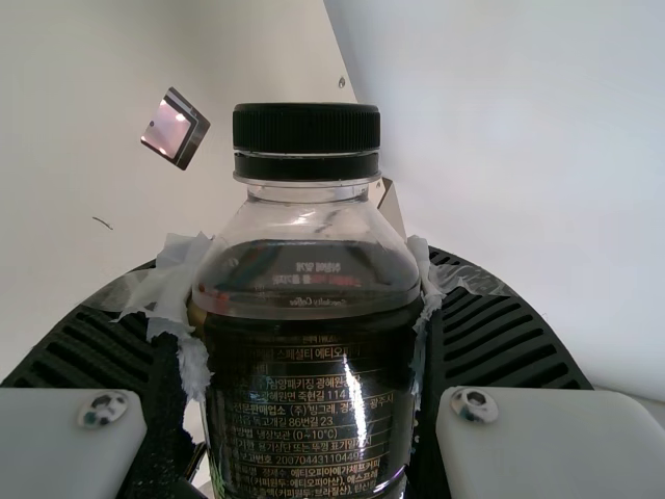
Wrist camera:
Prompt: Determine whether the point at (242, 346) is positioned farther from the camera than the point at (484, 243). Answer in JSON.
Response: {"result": false}

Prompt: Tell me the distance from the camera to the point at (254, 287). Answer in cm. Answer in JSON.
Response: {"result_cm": 9}

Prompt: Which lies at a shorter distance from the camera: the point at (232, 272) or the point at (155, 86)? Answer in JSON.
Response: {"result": "point at (232, 272)"}

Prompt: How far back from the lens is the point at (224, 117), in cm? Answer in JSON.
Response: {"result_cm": 40}

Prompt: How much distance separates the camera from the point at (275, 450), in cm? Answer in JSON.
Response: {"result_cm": 9}

